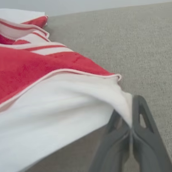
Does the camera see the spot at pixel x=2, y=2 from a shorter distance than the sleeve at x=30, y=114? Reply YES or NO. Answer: NO.
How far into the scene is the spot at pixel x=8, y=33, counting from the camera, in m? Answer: ~0.283 m.
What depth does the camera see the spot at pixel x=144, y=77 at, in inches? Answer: ~8.1 in.
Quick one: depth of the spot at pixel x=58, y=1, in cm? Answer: ~58.8 cm.
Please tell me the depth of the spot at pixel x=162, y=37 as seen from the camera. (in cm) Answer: ~25.8 cm.
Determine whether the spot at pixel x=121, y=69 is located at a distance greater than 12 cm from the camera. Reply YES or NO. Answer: YES.
